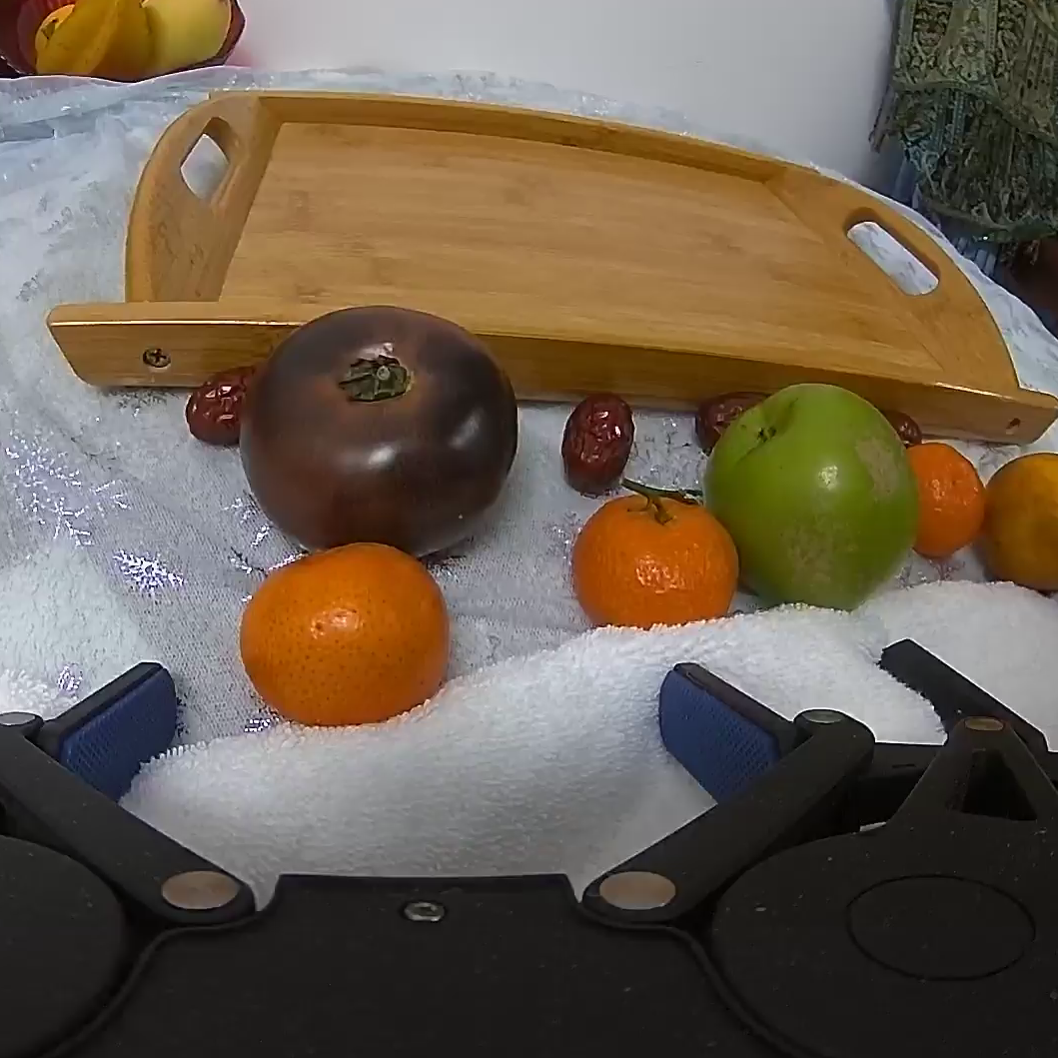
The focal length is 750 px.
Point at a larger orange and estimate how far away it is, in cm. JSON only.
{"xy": [346, 632], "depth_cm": 13.0}
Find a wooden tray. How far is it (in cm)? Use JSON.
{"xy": [656, 267], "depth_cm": 28.4}
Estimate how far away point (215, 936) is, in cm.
5.3
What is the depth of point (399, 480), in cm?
15.2
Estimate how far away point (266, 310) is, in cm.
19.5
